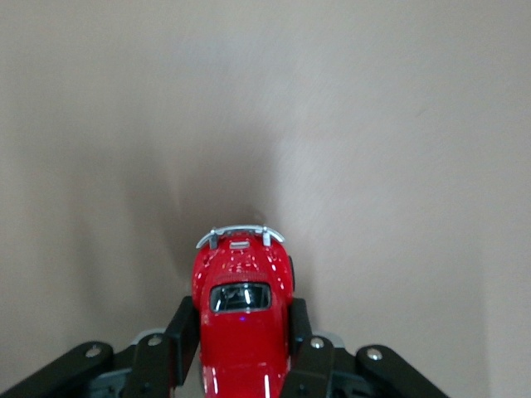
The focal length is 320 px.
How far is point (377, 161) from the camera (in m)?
0.176
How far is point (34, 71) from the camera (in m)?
0.156
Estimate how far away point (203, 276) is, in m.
0.140
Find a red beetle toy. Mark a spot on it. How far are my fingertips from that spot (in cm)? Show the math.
Where the fingertips would meet: pixel (246, 317), depth ≈ 16.4 cm
Red beetle toy: pixel (242, 318), depth ≈ 12.8 cm
Ahead = object depth - fingertip depth = 12.8 - 16.4 = -3.6 cm
Right of the fingertips ≈ 0.1 cm
Down from the fingertips ≈ -1.2 cm
Straight-line distance = sqrt(ahead^2 + right^2 + down^2) = sqrt((-3.6)^2 + 0.1^2 + (-1.2)^2) = 3.8 cm
